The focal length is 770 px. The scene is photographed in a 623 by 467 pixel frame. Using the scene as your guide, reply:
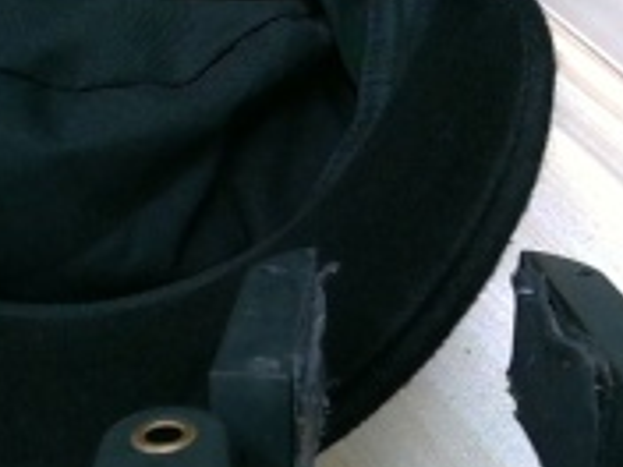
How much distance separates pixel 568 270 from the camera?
94 mm

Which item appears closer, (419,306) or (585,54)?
(419,306)

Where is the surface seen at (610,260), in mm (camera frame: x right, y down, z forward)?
(79, 7, 200)

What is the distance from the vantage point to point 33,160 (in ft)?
0.615

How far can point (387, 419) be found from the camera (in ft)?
0.579

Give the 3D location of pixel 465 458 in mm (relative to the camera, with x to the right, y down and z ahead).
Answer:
(35, 51, 171)

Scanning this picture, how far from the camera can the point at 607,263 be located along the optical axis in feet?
0.653

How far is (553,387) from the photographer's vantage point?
84 millimetres

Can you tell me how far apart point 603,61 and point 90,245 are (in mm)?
165

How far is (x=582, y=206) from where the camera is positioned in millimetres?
210

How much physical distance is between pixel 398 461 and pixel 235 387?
0.350ft

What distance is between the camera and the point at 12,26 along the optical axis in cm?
21.2

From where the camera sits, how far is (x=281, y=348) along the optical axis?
78 millimetres

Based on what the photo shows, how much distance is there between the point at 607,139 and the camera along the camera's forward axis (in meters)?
0.223

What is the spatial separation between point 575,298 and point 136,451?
51 millimetres

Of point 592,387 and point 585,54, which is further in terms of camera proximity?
point 585,54

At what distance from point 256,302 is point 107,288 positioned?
109 mm

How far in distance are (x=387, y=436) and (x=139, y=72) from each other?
11.4 centimetres

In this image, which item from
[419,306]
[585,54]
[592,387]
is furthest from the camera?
[585,54]

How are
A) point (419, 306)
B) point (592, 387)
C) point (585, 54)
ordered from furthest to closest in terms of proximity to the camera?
point (585, 54) → point (419, 306) → point (592, 387)

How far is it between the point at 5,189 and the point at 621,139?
0.553 ft

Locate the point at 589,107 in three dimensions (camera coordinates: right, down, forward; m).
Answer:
(0.084, -0.038, 0.230)
